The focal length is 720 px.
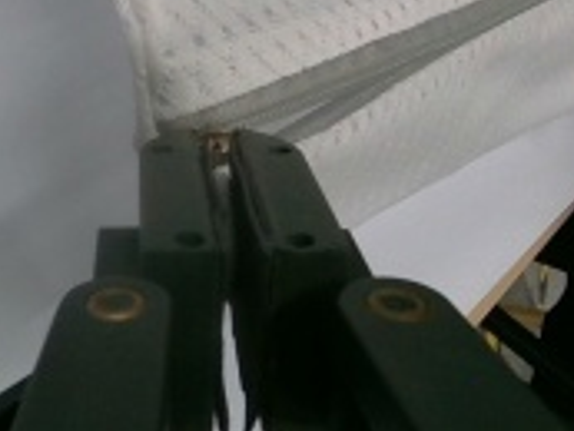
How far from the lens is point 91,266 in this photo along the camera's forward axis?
18.4 centimetres

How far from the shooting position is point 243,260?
0.089 metres

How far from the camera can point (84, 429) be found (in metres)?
0.055

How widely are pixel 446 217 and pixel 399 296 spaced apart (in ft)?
0.797

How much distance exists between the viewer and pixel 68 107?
0.176 meters

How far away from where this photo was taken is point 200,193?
3.61 inches

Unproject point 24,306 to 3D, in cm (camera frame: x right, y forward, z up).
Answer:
(-6.4, 17.1, -2.3)

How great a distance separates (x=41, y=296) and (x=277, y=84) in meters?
0.079

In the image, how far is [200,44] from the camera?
0.453 feet

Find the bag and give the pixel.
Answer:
(214,144)

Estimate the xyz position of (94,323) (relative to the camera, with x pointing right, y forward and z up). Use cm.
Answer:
(-1.8, 6.7, -1.0)

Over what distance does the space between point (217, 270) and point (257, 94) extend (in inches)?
2.99

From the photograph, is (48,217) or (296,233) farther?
(48,217)

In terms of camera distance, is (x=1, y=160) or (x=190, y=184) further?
(x=1, y=160)

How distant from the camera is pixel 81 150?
180 millimetres

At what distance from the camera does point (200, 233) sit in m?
0.083

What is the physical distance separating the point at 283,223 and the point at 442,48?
136 millimetres

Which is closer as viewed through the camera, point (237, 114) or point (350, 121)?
point (237, 114)
